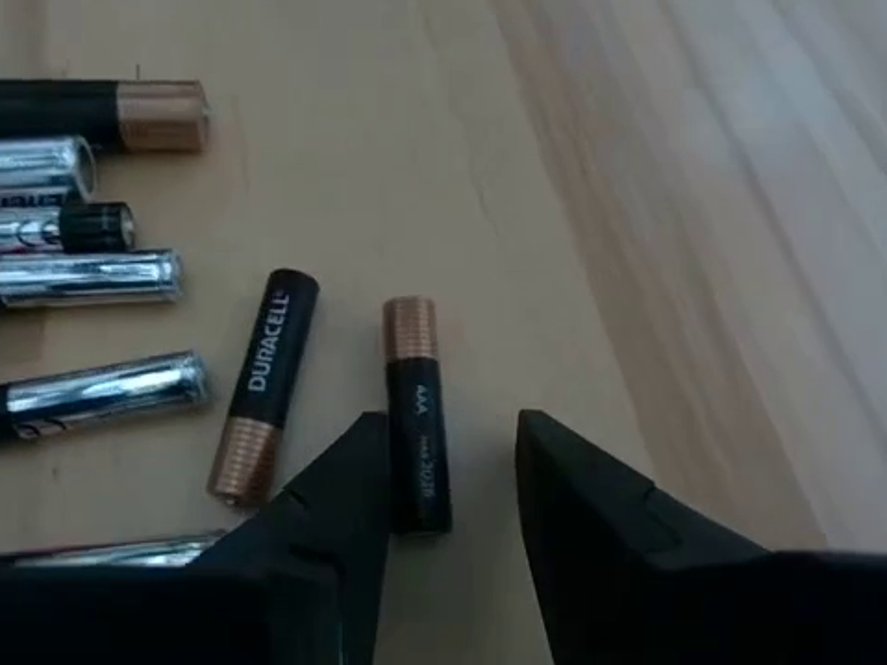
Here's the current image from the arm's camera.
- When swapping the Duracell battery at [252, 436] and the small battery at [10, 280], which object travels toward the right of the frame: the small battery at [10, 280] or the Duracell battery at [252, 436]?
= the small battery
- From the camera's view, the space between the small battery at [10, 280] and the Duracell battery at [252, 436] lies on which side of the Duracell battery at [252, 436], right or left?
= left
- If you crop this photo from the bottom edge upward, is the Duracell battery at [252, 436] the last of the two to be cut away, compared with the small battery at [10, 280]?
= no
